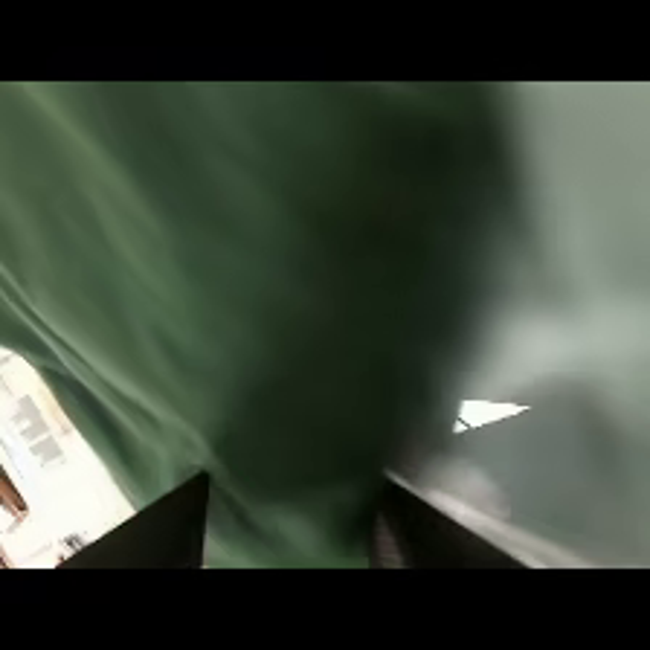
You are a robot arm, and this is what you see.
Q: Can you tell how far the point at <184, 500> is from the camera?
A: 16.9 cm
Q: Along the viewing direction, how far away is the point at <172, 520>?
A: 15.6 cm
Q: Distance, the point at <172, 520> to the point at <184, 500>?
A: 1.3 cm
